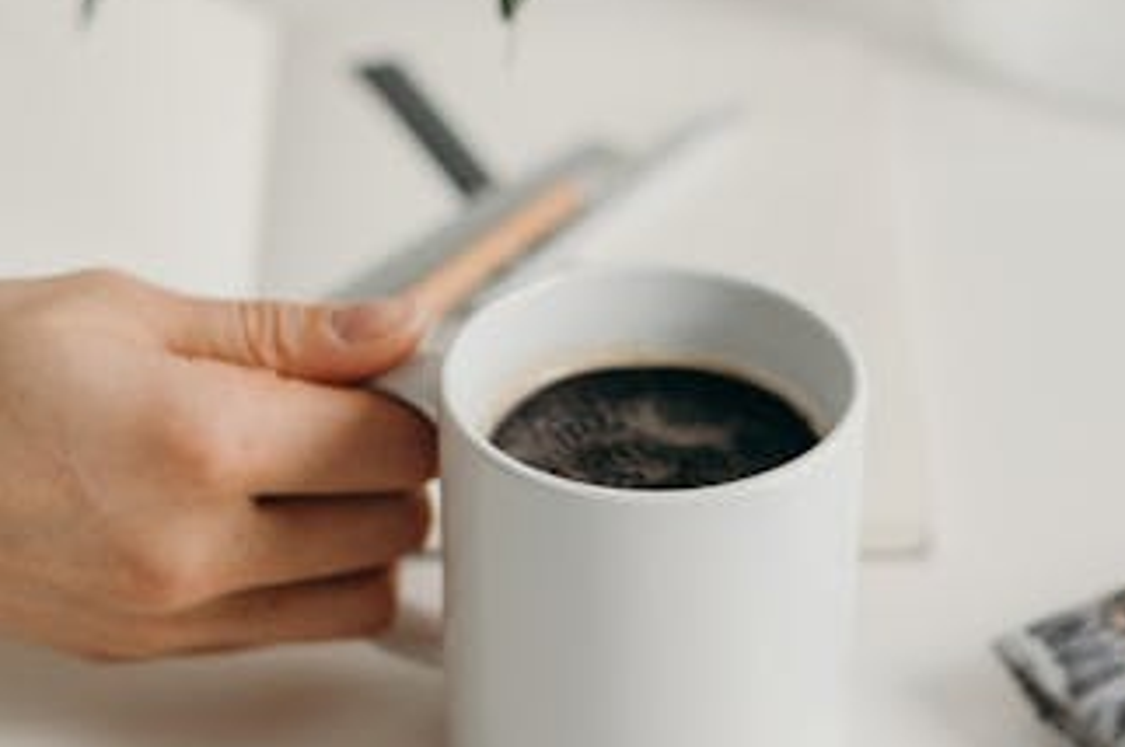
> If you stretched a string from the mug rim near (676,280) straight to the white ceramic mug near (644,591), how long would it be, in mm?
~85 mm
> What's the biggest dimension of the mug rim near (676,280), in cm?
I'd say 8.3 cm.
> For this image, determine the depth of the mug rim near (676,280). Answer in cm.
Depth: 107.3 cm.
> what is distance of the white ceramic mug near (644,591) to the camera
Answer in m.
The camera is 1.013 m from the white ceramic mug near (644,591).
